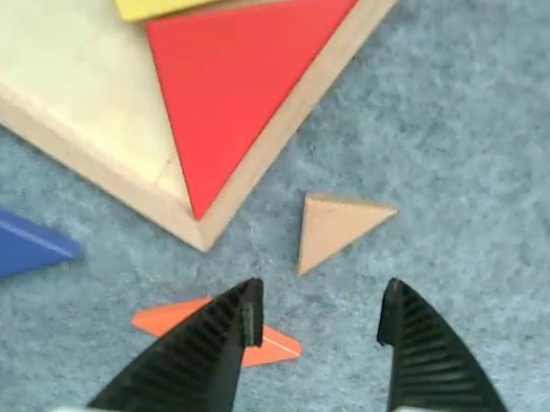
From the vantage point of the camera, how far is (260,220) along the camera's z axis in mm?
170

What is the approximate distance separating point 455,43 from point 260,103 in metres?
0.07

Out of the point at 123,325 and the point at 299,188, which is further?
the point at 123,325

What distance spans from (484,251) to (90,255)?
0.537ft

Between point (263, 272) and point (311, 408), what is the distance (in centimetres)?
8.1

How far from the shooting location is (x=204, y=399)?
80 millimetres

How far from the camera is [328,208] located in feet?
0.51

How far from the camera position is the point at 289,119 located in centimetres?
14.5

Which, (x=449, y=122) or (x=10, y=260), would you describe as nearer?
(x=449, y=122)

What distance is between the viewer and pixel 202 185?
0.15 metres

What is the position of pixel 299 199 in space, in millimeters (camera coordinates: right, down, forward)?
(10, -3, 166)

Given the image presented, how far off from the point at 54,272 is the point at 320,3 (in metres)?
0.15

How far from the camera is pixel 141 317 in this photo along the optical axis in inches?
7.12

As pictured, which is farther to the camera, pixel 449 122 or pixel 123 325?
pixel 123 325

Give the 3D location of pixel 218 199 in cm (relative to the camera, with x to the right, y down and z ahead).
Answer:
(-2.1, -0.2, 15.9)

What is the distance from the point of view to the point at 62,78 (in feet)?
0.49

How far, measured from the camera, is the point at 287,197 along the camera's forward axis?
0.17 m
